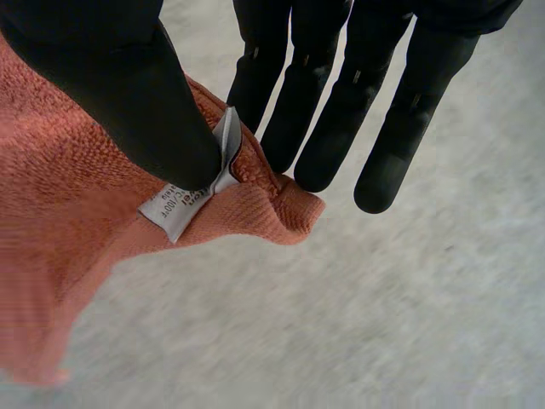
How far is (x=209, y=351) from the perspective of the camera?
1.731 ft

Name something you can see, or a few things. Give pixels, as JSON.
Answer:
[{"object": "label", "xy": [180, 205]}]

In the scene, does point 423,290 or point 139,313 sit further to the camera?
point 423,290

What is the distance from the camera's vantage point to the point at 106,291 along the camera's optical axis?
19.51 inches

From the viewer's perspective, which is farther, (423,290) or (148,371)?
(423,290)

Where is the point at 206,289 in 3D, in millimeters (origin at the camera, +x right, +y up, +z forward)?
(-101, -141, 540)

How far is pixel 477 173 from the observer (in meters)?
0.742

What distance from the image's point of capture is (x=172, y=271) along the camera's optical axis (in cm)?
52.9

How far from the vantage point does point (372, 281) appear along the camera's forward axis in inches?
24.92

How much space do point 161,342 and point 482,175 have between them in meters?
0.737

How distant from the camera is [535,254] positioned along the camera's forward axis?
75.9 cm

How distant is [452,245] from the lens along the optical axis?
27.53 inches

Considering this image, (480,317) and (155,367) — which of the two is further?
(480,317)

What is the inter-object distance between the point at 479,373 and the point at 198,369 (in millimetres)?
563

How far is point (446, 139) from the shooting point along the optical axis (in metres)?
0.730

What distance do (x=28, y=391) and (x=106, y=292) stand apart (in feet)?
0.491

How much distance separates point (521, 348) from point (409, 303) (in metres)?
0.299

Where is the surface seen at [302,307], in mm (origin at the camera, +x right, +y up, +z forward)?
(58, -184, 585)
